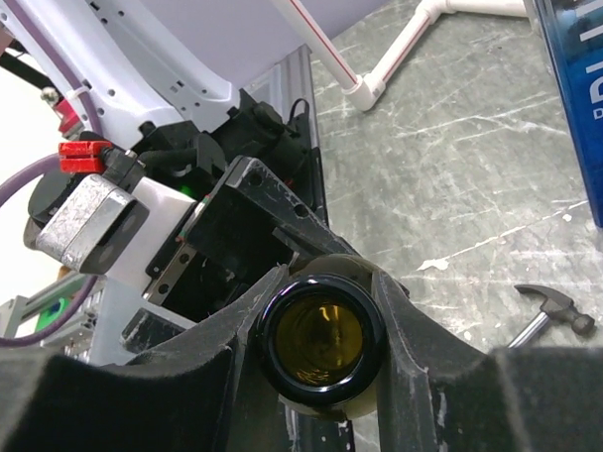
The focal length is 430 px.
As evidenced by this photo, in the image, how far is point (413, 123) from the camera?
550 millimetres

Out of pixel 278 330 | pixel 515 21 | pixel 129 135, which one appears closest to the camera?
pixel 278 330

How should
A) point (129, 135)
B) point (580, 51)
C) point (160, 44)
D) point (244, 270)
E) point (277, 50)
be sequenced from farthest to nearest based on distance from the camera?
point (277, 50), point (160, 44), point (129, 135), point (244, 270), point (580, 51)

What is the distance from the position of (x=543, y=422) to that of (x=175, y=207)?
23.8 cm

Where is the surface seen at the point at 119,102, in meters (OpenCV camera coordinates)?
(-0.145, -0.099, 0.359)

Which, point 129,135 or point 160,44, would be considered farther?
point 160,44

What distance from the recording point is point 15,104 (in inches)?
76.55

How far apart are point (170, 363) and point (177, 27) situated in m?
0.816

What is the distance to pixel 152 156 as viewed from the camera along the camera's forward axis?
0.341 meters

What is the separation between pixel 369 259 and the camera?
1.623 ft

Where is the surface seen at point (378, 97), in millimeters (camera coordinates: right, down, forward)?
(110, -183, 605)

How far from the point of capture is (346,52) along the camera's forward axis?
28.51 inches

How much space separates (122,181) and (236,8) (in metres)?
0.641

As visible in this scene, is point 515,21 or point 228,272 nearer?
point 228,272

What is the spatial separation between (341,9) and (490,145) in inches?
16.93

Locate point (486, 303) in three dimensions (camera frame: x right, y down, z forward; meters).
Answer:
(0.172, 0.073, 0.385)

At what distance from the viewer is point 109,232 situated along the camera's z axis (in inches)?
8.46

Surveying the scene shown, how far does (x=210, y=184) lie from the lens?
14.03 inches

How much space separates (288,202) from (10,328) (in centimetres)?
96.4

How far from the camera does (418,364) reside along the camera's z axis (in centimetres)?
6.7

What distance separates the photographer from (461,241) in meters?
0.430

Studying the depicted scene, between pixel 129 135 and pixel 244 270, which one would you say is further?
pixel 129 135

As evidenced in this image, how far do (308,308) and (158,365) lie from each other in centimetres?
5.2
